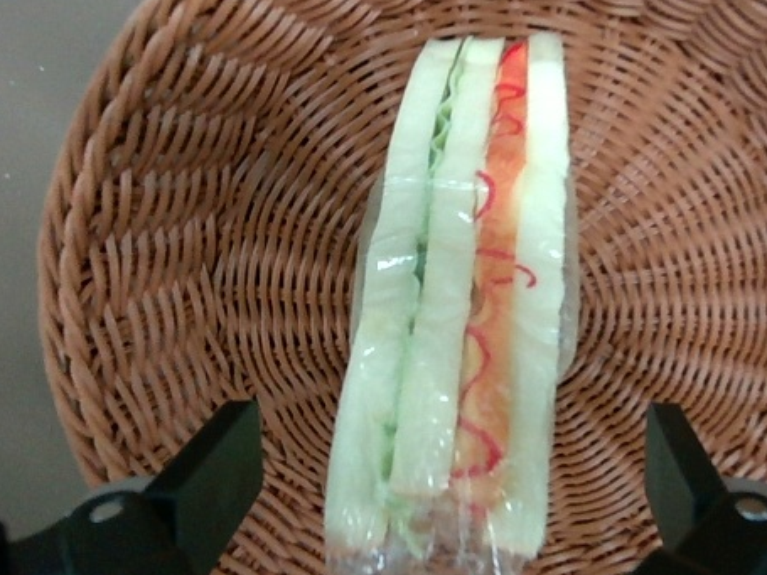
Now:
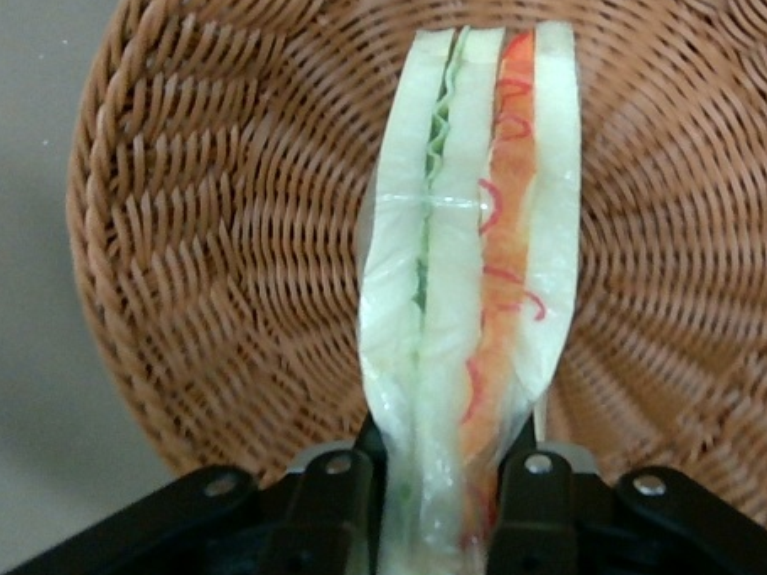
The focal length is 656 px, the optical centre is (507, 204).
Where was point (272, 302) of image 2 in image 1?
[253, 355]
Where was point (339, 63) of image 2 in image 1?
[345, 104]
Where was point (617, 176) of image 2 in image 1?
[627, 228]
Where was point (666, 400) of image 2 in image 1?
hidden
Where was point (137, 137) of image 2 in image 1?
[125, 172]
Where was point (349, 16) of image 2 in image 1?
[359, 56]
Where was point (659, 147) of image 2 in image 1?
[669, 200]
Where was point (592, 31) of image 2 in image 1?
[607, 83]
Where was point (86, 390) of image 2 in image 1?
[26, 454]
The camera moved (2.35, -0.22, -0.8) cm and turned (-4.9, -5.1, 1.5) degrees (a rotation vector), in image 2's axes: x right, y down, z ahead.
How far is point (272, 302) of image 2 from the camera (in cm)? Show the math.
In image 1: (253, 355)
Lens distortion: small
With the camera's turn undone = (253, 355) rotated by (4.9, 5.1, -1.5) degrees = (325, 299)
Shift in x = 325 − 272 = 53 px
Pixels from centre = 325 − 507 = -182 px
Depth = (focal length × move right − pixels from centre × move ahead) ÷ shift = (656 × 2.35 − (-182) × (-0.8)) ÷ 53 = (1541.6 − 145.6) ÷ 53 = 1396 ÷ 53 = 26.3 cm
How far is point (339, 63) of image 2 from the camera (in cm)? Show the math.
In image 1: (345, 104)
Lens distortion: small
With the camera's turn undone = (345, 104) rotated by (4.9, 5.1, -1.5) degrees = (400, 52)
Shift in x = 400 − 339 = 61 px
Pixels from centre = 400 − 507 = -107 px
Depth = (focal length × move right − pixels from centre × move ahead) ÷ shift = (656 × 2.35 − (-107) × (-0.8)) ÷ 61 = (1541.6 − 85.6) ÷ 61 = 1456 ÷ 61 = 23.9 cm
